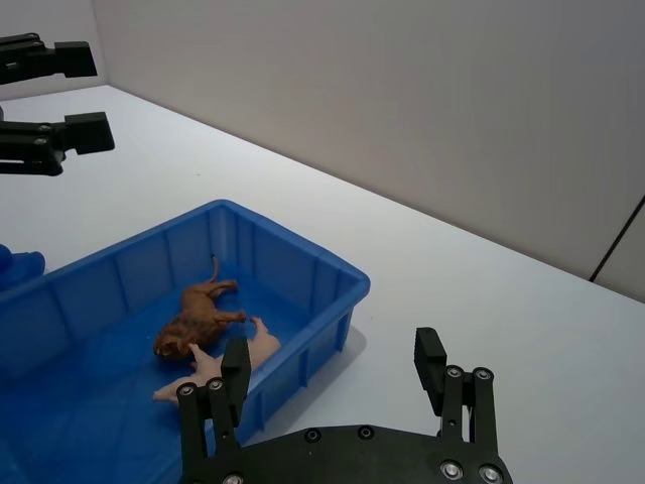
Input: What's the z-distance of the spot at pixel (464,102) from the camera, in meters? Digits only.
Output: 0.455
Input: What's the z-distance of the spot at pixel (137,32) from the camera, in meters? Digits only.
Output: 0.729
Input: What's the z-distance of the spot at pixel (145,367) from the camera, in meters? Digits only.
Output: 0.308
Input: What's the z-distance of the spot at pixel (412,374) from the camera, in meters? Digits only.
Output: 0.329
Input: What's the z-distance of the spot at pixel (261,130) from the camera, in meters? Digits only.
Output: 0.659
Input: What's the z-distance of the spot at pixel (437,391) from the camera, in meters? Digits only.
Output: 0.148
